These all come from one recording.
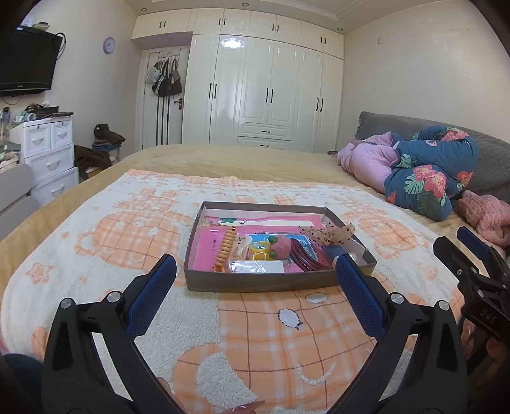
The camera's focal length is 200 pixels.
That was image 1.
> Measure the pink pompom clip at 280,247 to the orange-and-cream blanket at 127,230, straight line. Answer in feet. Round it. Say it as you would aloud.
one foot
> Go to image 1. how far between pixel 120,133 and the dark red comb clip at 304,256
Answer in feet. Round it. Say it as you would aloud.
ten feet
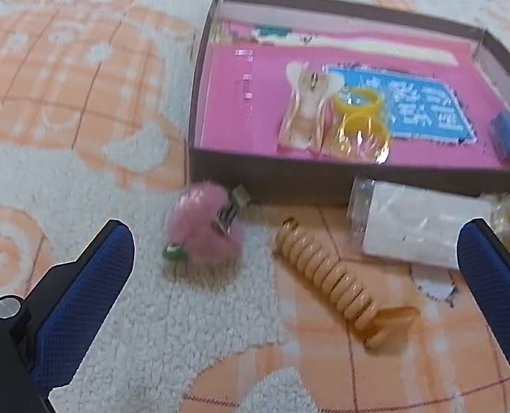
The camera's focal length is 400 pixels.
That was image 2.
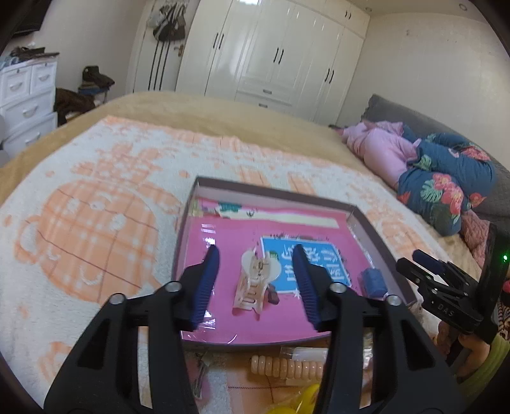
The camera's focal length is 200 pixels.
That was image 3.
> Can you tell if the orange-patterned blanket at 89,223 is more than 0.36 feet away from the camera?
yes
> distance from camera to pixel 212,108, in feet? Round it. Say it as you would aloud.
three feet
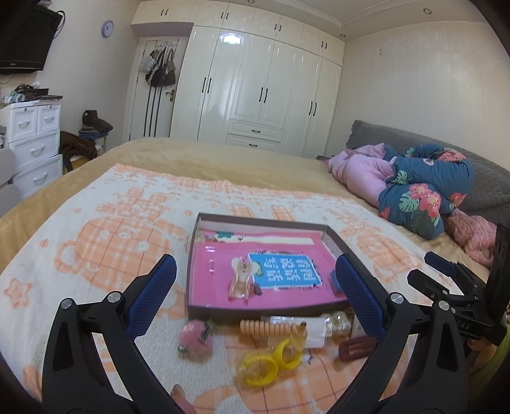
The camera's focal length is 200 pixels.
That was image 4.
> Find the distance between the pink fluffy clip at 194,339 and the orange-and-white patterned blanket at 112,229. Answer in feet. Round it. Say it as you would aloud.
one foot
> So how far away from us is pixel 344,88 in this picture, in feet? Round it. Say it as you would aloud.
eight feet
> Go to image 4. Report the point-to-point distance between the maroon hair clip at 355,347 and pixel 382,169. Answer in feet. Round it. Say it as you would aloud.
three feet
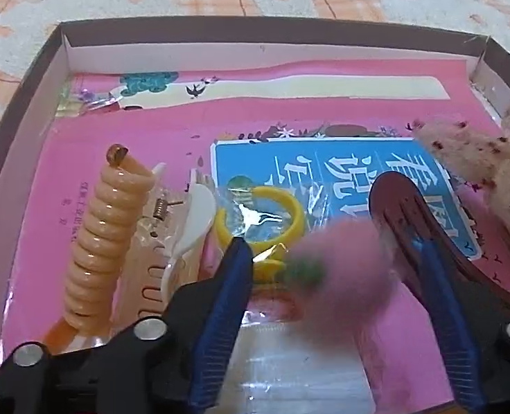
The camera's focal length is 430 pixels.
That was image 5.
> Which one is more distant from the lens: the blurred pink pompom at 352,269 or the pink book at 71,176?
the pink book
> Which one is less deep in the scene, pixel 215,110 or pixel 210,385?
pixel 210,385
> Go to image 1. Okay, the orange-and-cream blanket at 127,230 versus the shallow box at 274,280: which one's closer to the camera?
the shallow box
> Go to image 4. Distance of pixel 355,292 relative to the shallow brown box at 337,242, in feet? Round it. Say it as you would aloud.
one foot
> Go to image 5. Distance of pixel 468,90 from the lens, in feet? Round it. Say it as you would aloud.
one foot
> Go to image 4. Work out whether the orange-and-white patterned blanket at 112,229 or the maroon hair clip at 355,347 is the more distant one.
the orange-and-white patterned blanket
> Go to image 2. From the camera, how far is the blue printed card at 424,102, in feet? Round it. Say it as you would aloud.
one foot
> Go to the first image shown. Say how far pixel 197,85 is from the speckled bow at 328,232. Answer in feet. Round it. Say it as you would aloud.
nine feet
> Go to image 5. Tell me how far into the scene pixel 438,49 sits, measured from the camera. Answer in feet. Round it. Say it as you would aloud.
one foot
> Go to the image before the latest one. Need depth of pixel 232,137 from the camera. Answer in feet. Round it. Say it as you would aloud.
nine feet
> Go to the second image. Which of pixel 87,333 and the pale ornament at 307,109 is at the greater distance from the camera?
the pale ornament at 307,109
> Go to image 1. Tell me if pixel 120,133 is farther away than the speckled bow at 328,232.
yes
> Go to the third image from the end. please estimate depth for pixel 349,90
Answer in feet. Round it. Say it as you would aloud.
eight feet
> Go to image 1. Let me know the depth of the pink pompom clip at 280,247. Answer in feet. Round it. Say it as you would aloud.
one foot
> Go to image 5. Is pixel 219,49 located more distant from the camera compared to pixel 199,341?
yes
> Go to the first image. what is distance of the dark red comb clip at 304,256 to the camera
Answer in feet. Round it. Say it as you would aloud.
one foot
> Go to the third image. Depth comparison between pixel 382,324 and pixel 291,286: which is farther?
pixel 291,286
